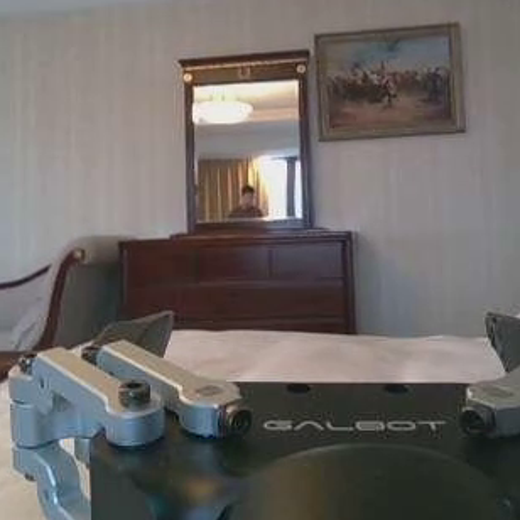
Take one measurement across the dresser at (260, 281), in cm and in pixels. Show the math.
Physical size ~ 110.8 cm
Endpoints: (122, 281), (353, 281)
Apparent size = 353 - 122 = 231 px
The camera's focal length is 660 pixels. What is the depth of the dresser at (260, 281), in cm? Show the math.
Depth = focal length * physical size / apparent size = 660 * 110.8 / 231 = 316.6 cm
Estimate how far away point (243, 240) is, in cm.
310.8
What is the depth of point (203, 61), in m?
3.591
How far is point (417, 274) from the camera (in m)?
3.425
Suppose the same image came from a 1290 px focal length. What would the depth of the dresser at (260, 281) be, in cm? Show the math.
Depth = focal length * physical size / apparent size = 1290 * 110.8 / 231 = 618.8 cm
